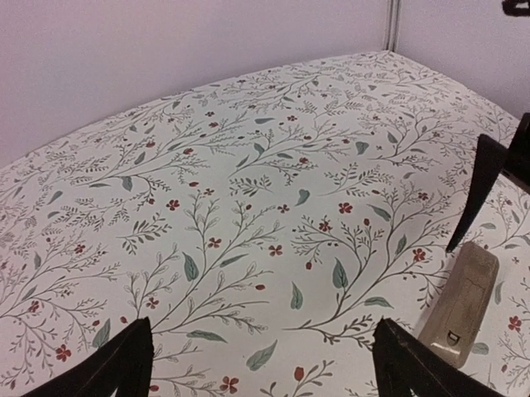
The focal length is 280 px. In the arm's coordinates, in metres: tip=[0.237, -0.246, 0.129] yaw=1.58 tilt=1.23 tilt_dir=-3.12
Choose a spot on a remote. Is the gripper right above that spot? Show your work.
Remote: at (461, 303)
Going straight down, the gripper lands at: (270, 380)
Offset right in the image ≈ 0.162 m
Offset up in the image ≈ 0.037 m
Image right, in the arm's axes = (cos(yaw), sin(yaw)) = (cos(1.58), sin(1.58)) = (-0.009, 1.000)
Image up, in the arm's axes = (-sin(yaw), cos(yaw)) = (-1.000, -0.009)
Move = offset right × image right + offset up × image up = 0.162 × (-0.009, 1.000) + 0.037 × (-1.000, -0.009) = (-0.038, 0.162) m
New position = tip + move = (0.237, -0.246) + (-0.038, 0.162) = (0.199, -0.084) m
Length of the move = √((-0.038)² + 0.162²) = 0.166 m
Lined up (within 0.02 m)? 0.166 ≥ 0.02, so no
